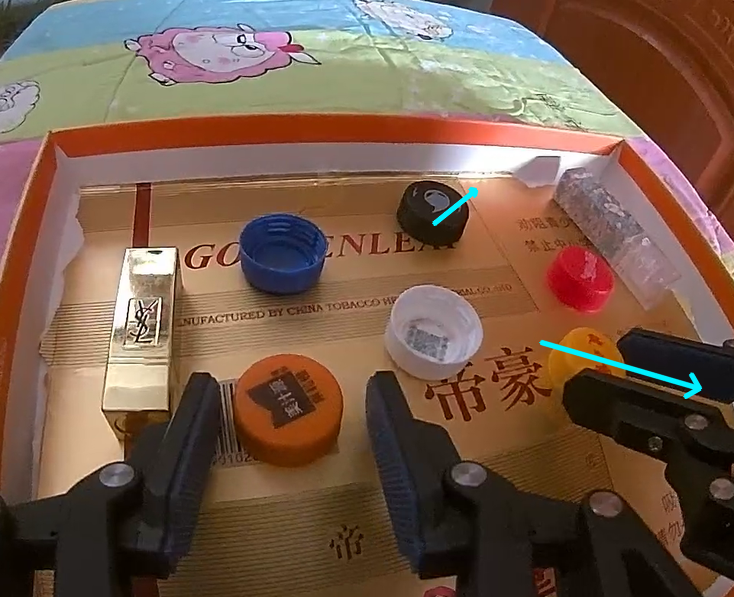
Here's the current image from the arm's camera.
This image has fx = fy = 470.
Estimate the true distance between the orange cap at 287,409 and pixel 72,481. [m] 0.063 m
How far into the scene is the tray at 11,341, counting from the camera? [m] 0.105 m
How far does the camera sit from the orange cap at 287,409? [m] 0.118 m
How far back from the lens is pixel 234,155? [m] 0.182 m
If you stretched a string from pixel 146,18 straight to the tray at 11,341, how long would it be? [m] 0.322 m
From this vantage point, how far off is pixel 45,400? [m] 0.111 m
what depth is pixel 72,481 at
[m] 0.100 m
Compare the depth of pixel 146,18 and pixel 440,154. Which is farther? Pixel 146,18
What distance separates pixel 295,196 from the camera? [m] 0.192 m
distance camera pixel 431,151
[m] 0.210 m
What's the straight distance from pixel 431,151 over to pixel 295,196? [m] 0.068 m
